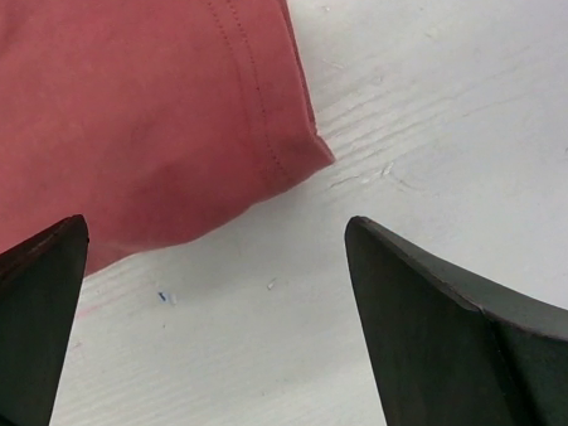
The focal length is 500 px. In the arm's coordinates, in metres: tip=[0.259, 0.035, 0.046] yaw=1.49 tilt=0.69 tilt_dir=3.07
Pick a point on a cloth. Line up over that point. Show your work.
Cloth: at (49, 39)
Where the gripper would land: (217, 200)
Error right in the picture: about -0.058 m
Error up in the picture: about 0.059 m
Picture right, in the arm's axes = (cos(yaw), sin(yaw)) = (cos(1.49), sin(1.49)) = (0.081, 0.997)
Picture up, in the arm's axes = (-sin(yaw), cos(yaw)) = (-0.997, 0.081)
Move = error right * picture right + error up * picture up = -0.058 * (0.081, 0.997) + 0.059 * (-0.997, 0.081) = (-0.064, -0.053) m
Target = tip + move = (0.259, 0.035) + (-0.064, -0.053) = (0.195, -0.018) m
Distance to move = sqrt((-0.064)^2 + (-0.053)^2) = 0.083 m
Already lined up (within 0.02 m)? 0.083 >= 0.02, so no
